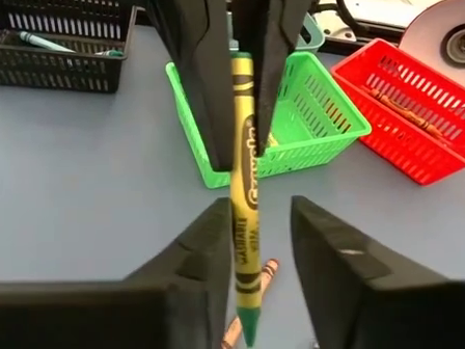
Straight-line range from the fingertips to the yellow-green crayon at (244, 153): 2.2 centimeters.
